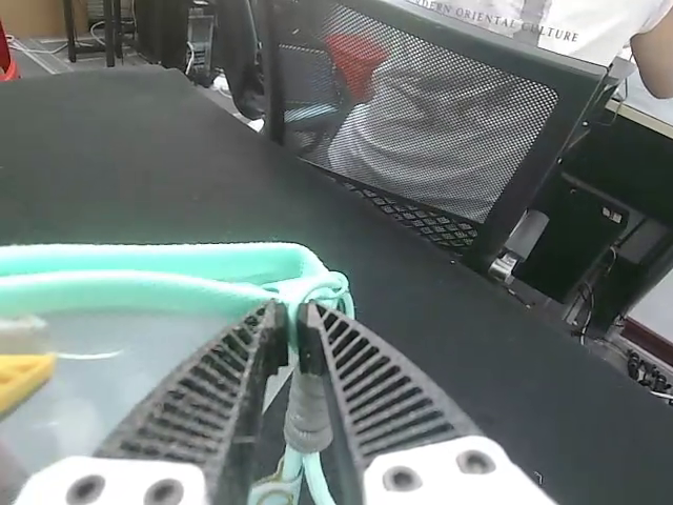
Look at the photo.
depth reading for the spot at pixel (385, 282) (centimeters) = 46.4
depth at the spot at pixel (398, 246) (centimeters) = 51.4
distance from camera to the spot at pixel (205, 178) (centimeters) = 52.2
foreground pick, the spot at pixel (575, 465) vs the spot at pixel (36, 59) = spot at pixel (575, 465)
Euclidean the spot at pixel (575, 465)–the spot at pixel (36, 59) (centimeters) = 230.2
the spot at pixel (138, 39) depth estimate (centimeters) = 208.7
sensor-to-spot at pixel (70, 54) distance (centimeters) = 200.5
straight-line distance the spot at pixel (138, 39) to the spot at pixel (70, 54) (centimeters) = 28.0
